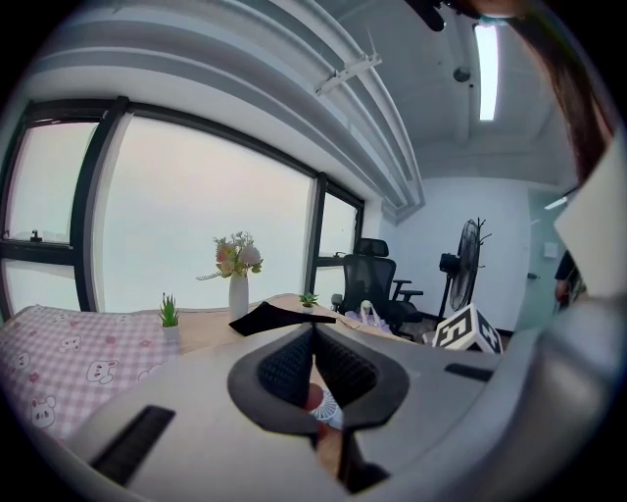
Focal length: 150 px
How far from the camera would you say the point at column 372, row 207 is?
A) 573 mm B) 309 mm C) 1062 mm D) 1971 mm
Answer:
D
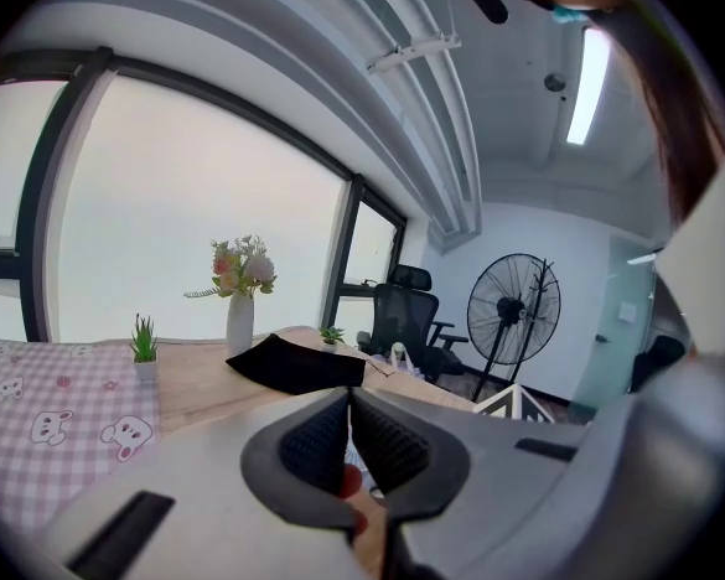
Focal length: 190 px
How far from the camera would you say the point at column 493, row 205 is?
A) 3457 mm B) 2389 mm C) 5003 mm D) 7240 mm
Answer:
B
